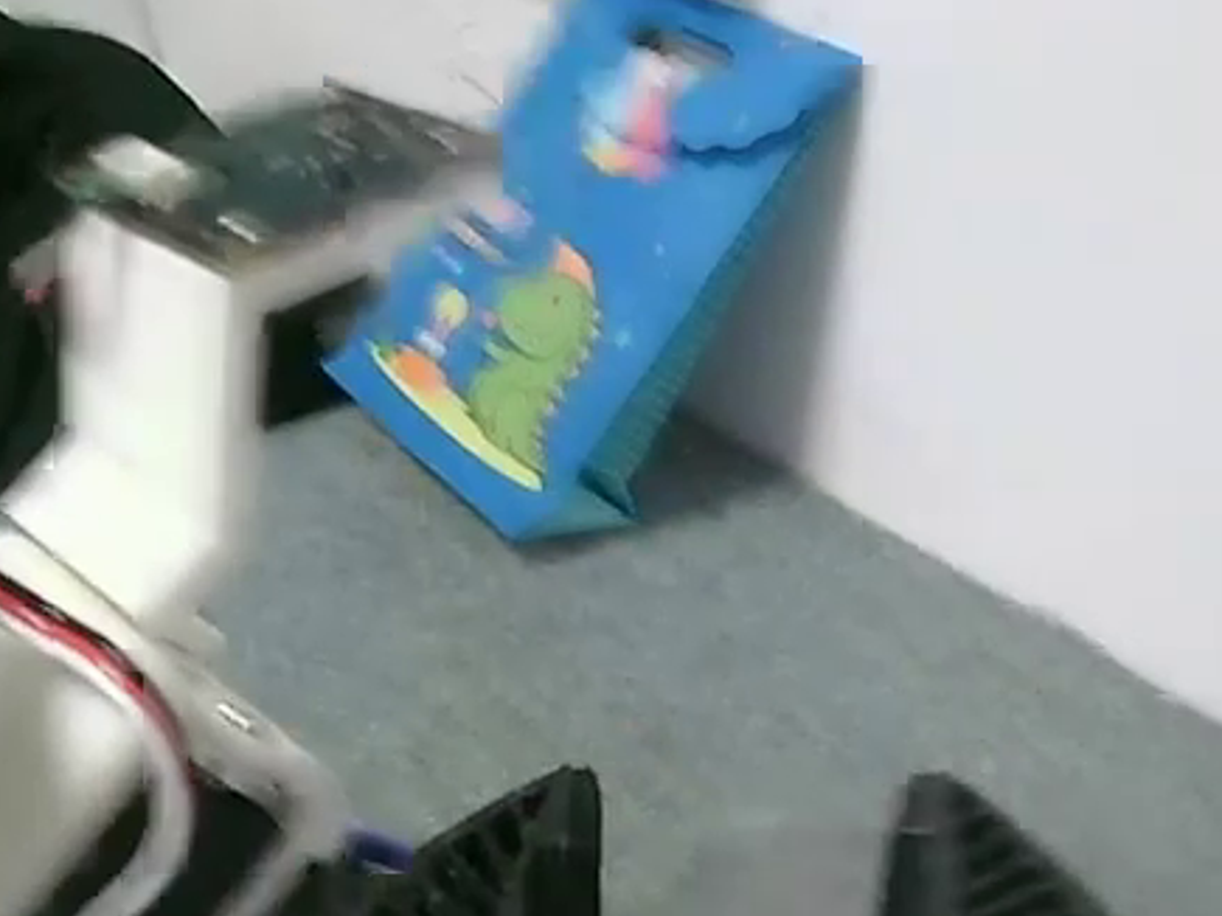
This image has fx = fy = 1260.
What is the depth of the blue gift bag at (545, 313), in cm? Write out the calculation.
Real size ≈ 26.1 cm
Edges: (456, 486), (707, 0)
Size in the image = √((707 − 456)² + (486 − 0)²) = 547 px
Depth = focal length × real size / size in the image = 1260 × 26.1 / 547 = 60.1 cm
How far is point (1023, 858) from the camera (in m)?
0.109
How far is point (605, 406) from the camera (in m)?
0.588
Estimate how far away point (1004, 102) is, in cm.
50.9
